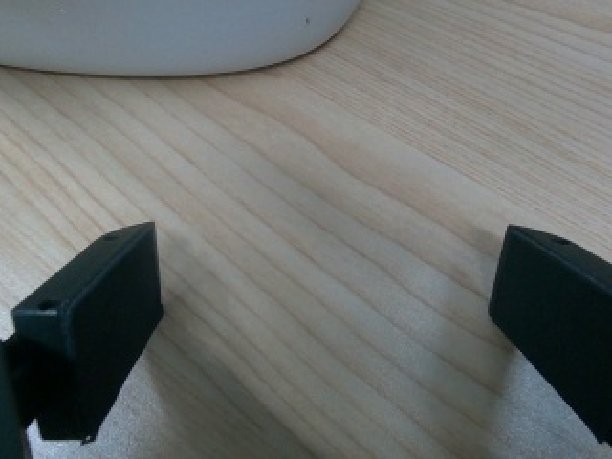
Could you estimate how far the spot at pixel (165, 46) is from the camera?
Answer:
Around 12.3 centimeters.
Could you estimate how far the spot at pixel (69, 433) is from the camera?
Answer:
Around 6.2 centimeters.
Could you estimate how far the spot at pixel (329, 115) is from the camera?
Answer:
Around 13.2 centimeters.
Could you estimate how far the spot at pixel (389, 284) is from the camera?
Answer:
Around 10.8 centimeters.
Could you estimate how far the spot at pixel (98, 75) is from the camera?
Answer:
Around 13.7 centimeters.
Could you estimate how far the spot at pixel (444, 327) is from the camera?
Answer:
Around 10.3 centimeters.
